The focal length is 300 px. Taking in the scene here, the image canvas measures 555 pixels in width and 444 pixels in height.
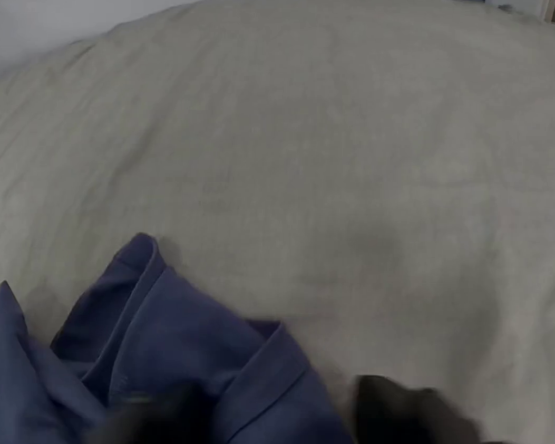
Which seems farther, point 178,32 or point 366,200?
point 178,32

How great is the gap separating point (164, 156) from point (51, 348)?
14.9 cm

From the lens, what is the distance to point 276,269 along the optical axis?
0.14 meters

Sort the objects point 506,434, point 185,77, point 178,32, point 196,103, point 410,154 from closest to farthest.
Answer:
point 506,434
point 410,154
point 196,103
point 185,77
point 178,32

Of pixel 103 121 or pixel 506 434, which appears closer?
pixel 506 434

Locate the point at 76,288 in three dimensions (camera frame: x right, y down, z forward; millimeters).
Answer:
(-122, 37, 152)

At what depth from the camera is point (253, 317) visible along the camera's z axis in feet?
0.43

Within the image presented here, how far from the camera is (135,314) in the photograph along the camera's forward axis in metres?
0.13

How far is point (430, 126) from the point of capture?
0.19 m

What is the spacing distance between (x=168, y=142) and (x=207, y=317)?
0.479 feet

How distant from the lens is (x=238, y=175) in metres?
0.18

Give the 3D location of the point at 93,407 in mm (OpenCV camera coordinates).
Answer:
(-85, 82, 101)

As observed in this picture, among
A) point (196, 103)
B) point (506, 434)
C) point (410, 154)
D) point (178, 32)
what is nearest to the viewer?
point (506, 434)

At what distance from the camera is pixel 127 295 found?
147mm

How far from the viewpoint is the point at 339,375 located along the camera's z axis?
112 millimetres

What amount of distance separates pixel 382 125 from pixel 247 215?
0.379 feet

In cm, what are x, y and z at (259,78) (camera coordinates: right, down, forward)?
(-1.7, -13.3, 25.8)

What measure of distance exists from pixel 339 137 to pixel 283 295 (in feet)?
0.38

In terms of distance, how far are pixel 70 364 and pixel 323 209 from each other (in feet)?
0.54

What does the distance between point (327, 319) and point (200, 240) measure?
8.0cm

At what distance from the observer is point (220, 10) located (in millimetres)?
484

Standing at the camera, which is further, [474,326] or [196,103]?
[196,103]

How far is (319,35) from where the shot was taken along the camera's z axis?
12.46 inches
